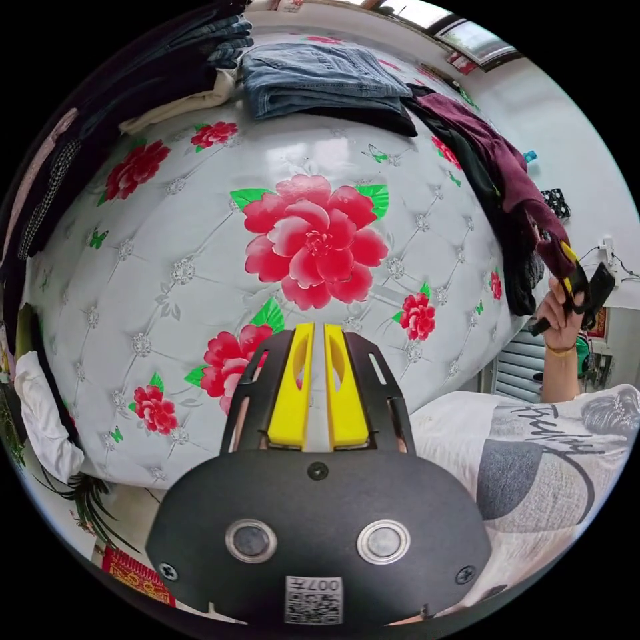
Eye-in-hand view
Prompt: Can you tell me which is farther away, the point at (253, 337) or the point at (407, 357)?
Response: The point at (407, 357)

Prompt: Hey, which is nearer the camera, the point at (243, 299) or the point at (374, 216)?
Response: The point at (243, 299)

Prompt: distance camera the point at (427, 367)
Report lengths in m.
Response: 0.352 metres

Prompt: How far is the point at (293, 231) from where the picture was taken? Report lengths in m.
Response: 0.273 metres

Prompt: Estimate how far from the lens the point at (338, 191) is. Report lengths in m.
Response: 0.288 metres

